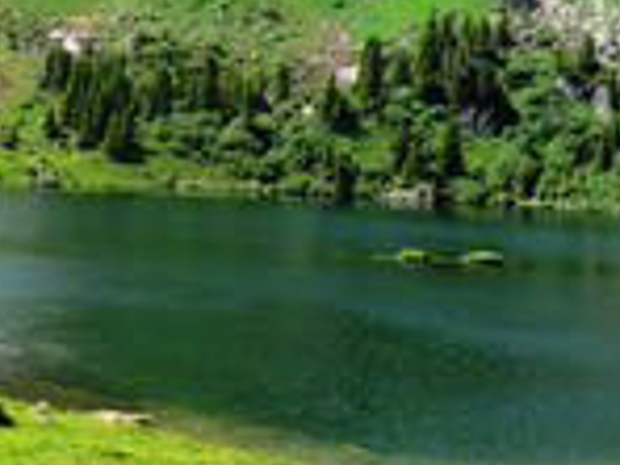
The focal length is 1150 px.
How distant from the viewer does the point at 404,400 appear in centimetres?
6653

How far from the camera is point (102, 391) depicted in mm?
67272

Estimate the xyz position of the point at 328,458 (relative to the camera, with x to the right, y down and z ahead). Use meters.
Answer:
(1.31, 10.26, 54.57)

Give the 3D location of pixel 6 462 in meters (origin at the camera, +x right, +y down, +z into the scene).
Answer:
(-8.17, 6.53, 36.88)

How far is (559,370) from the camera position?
74.4 m

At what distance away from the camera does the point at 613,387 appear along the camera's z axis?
69014 millimetres

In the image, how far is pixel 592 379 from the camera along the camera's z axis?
71.6m

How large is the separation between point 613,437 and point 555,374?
15651mm

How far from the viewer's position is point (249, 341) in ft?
274

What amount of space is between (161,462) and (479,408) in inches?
1070

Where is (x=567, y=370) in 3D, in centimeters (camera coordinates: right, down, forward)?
(1705, 917, 7441)

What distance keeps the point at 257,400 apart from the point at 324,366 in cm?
1016

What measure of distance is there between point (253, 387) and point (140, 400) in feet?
21.9

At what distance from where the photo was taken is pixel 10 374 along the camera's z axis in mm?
71350

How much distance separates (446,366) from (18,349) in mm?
26490

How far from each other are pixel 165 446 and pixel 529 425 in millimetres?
22355

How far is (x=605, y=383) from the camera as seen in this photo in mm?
70228

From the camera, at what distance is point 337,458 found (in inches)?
2146
